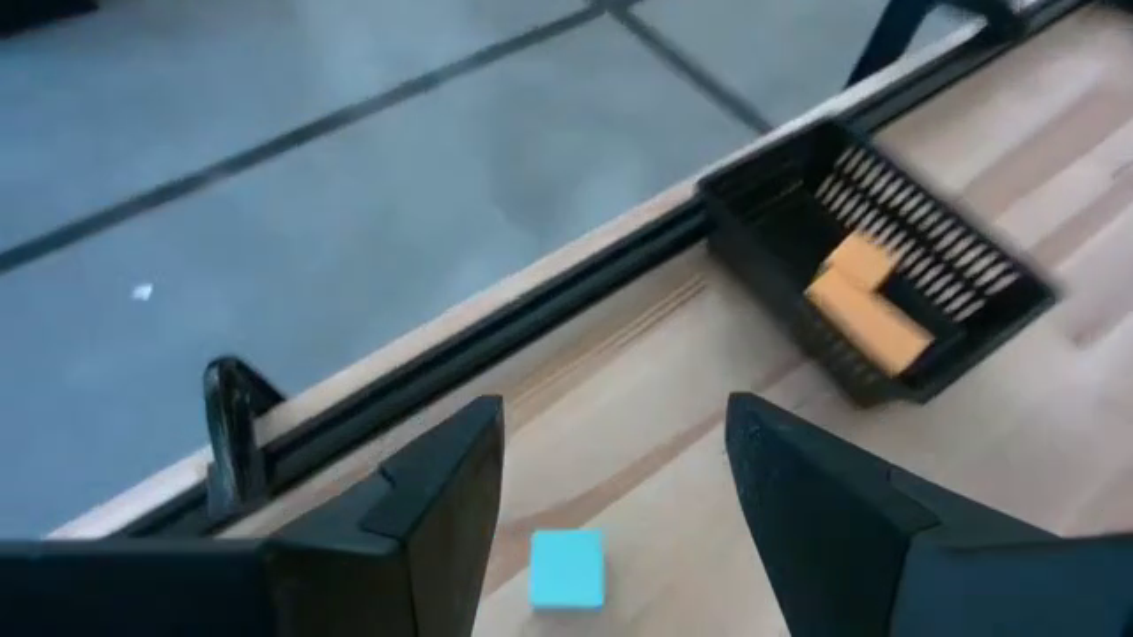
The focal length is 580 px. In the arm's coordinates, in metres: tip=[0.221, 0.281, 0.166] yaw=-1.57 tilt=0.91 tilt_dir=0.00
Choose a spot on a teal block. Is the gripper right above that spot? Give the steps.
Teal block: pixel (567, 570)
Where the gripper would land: (596, 565)
Gap right in the image ≈ -0.012 m
Gap up in the image ≈ -0.002 m
Image right, in the arm's axes = (cos(yaw), sin(yaw)) = (cos(-1.57), sin(-1.57)) = (0.001, -1.000)
Image up, in the arm's axes = (-sin(yaw), cos(yaw)) = (1.000, 0.001)
Move = gap right · image right + gap up · image up = -0.012 · (0.001, -1.000) + (-0.002) · (1.000, 0.001) = (-0.002, 0.012) m
Target = tip + move = (0.221, 0.281) + (-0.002, 0.012) = (0.219, 0.293) m
Distance to move = √((-0.002)² + 0.012²) = 0.012 m
Lined up (within 0.02 m)? 0.012 < 0.02, so yes
